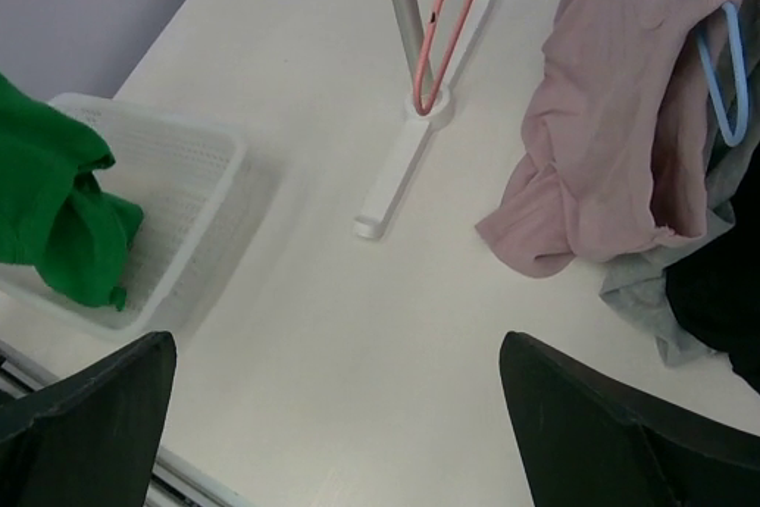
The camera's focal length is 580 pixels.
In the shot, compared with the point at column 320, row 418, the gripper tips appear higher.
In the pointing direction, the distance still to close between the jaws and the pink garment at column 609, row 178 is 26.3 cm.
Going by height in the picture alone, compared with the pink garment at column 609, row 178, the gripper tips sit lower.
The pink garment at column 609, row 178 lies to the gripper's right.
